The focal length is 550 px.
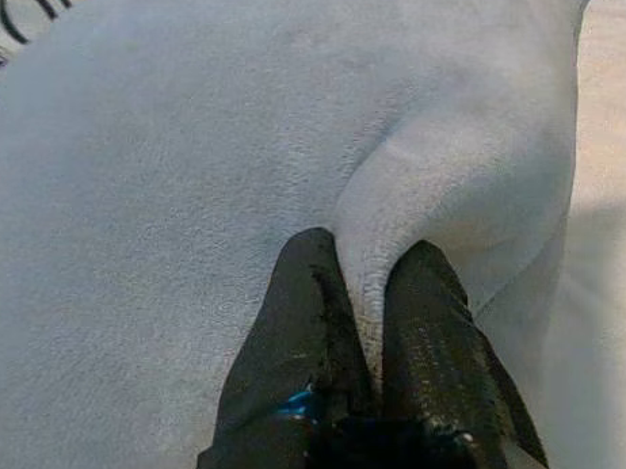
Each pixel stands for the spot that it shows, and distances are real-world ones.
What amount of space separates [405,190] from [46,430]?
70mm

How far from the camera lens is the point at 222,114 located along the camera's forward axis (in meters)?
0.12

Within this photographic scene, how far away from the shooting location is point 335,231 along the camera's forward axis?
0.296ft

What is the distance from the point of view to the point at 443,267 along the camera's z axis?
7.8 cm

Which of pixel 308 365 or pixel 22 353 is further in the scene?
pixel 22 353

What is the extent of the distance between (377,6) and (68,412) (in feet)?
0.37

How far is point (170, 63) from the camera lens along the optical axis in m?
0.13

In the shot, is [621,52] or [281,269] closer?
[281,269]

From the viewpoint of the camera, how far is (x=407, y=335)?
0.221 ft

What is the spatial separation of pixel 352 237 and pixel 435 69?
2.27 inches

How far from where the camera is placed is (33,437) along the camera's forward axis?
9.0cm

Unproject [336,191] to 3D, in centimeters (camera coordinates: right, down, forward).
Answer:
(0.4, -0.8, 10.3)

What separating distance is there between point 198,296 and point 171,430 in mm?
23

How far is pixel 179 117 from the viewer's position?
0.386 feet

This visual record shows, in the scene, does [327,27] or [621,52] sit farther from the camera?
[621,52]

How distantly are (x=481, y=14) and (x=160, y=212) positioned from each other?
0.10 meters

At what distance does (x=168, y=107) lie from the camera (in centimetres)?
11.9

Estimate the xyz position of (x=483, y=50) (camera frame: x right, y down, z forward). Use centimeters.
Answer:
(4.1, -4.5, 13.2)

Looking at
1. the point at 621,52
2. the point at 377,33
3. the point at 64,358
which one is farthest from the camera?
the point at 621,52

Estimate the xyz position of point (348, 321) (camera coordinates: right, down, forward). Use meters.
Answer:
(0.005, 0.011, 0.072)

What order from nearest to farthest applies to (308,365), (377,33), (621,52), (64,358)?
(308,365) → (64,358) → (377,33) → (621,52)

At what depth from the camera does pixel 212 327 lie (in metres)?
0.10

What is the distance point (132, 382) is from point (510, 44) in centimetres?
12.0
